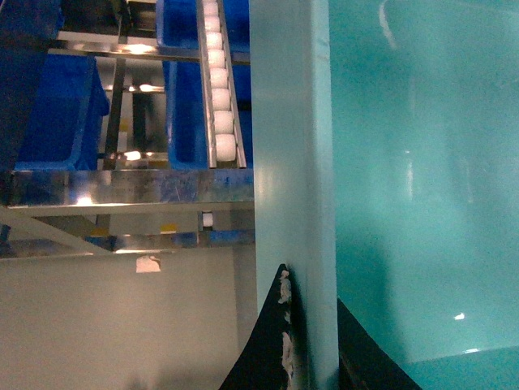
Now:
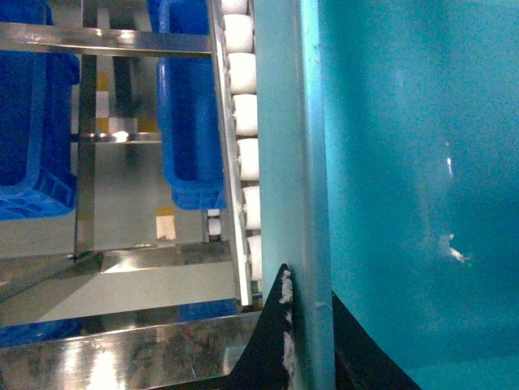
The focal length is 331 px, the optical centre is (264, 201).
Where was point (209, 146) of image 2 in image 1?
[203, 158]
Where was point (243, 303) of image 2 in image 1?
[208, 166]
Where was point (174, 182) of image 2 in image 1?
[176, 164]
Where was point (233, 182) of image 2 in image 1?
[205, 112]
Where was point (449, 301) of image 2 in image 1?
hidden
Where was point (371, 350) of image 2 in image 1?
on the gripper
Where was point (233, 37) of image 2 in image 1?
[209, 44]
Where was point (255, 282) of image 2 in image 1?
[216, 162]
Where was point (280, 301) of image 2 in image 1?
on the gripper
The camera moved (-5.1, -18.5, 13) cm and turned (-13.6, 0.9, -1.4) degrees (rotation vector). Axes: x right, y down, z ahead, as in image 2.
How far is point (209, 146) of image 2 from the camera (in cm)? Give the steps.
Match in image 1: (203, 158)
Lens distortion: small
Corrected for the turn = (203, 158) rotated by (13.6, -0.9, 1.4) degrees = (196, 72)
Disparity in y = 72 - 146 = -74 px
Pixels from centre = 72 - 201 = -129 px
Depth = (focal length * move down - pixels from centre * move ahead) / disparity = (331 * (-18.5) - (-129) * 13) / (-74) = (-6123.5 - (-1677)) / (-74) = -4446.5 / (-74) = 60.1 cm
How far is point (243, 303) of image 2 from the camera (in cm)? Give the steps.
Match in image 1: (208, 166)
Lens distortion: small
Corrected for the turn = (208, 166) rotated by (13.6, -0.9, 1.4) degrees = (201, 81)
Disparity in y = 81 - 303 = -222 px
Pixels from centre = 81 - 201 = -120 px
Depth = (focal length * move down - pixels from centre * move ahead) / disparity = (331 * (-18.5) - (-120) * 13) / (-222) = (-6123.5 - (-1560)) / (-222) = -4563.5 / (-222) = 20.6 cm
